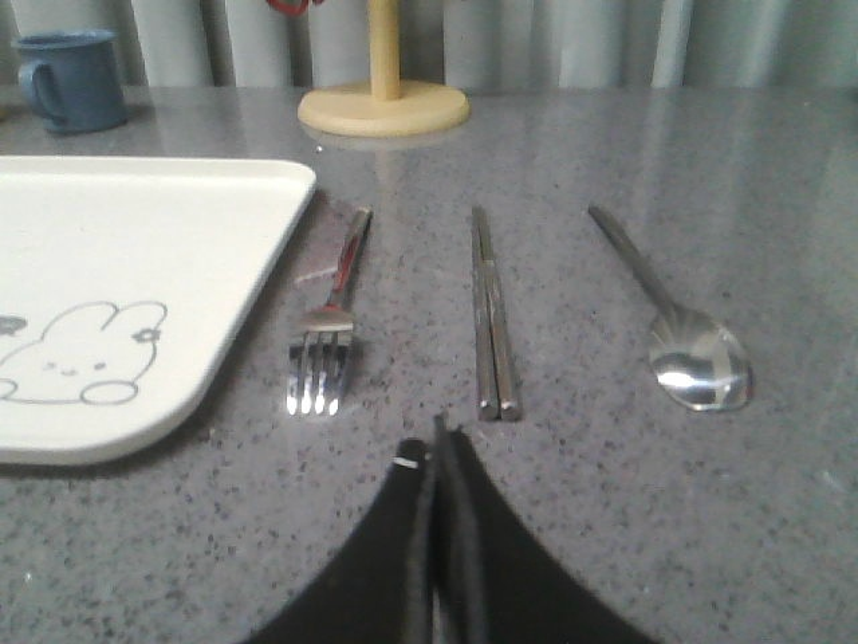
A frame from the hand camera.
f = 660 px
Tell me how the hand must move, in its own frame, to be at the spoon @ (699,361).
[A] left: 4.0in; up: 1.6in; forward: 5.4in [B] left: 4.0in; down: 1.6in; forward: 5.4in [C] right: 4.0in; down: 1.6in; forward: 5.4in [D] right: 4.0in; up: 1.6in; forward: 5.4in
C

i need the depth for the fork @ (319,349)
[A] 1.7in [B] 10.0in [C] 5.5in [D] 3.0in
B

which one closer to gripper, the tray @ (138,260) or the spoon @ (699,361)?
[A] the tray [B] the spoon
B

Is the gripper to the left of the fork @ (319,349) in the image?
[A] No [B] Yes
A

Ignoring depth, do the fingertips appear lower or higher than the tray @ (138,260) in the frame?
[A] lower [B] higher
A

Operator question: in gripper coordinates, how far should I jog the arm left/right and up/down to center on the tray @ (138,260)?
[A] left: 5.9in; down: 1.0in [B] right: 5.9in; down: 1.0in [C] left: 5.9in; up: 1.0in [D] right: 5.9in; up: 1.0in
A

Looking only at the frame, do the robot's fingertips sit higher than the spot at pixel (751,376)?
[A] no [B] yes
A

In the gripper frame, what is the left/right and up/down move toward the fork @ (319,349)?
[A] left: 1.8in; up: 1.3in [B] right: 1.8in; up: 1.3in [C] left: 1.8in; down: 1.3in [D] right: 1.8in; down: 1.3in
C

